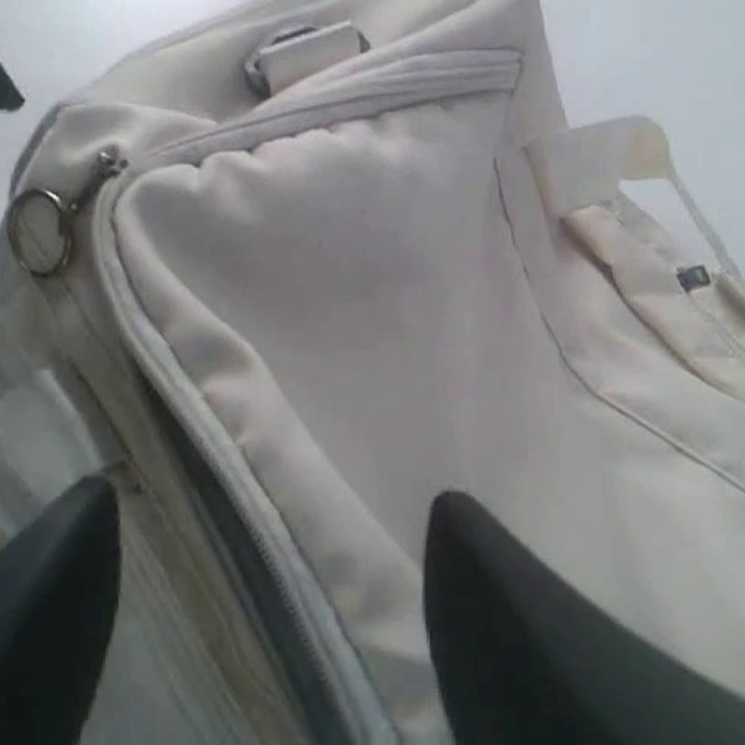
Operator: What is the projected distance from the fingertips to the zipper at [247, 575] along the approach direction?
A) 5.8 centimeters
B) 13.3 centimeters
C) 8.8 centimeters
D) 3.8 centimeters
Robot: A) 5.8 centimeters
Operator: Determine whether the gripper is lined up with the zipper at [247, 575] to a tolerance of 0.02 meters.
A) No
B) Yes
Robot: A) No
